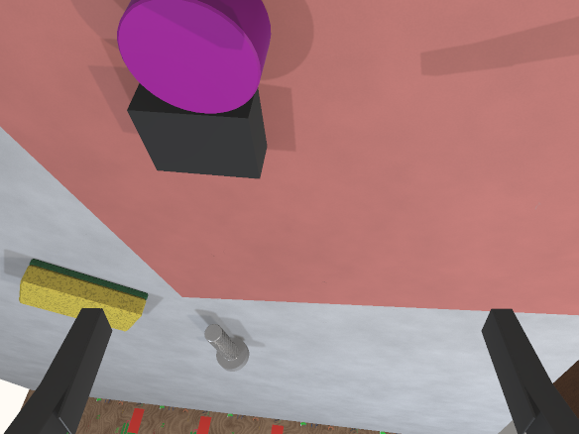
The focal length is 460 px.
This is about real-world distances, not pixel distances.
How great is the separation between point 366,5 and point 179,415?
117.9 cm

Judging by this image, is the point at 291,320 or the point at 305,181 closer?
the point at 305,181

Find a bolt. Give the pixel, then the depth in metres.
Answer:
(227, 348), 0.519 metres

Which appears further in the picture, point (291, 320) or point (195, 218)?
point (291, 320)

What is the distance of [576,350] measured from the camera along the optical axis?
0.44m

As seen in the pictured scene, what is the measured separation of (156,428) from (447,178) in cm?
113.3

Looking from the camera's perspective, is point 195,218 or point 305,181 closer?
point 305,181

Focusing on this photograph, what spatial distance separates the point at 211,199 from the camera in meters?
0.30

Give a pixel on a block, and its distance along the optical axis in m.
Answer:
[200, 137], 0.212 m

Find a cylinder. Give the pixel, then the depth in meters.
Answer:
(195, 40), 0.162 meters

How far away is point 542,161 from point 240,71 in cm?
15.5

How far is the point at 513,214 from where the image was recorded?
26.5cm

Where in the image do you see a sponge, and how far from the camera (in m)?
(79, 293), 0.443 m

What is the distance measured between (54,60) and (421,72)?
16.7 cm

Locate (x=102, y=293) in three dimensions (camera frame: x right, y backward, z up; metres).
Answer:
(-0.182, -0.452, -0.075)

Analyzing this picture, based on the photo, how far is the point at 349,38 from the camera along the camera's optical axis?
18.1 centimetres

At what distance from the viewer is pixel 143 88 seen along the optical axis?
0.691 feet

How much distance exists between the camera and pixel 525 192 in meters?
0.25

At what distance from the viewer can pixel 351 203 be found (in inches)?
11.01

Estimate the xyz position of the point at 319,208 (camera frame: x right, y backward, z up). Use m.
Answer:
(0.019, -0.290, 0.005)

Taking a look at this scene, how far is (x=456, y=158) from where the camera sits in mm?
231
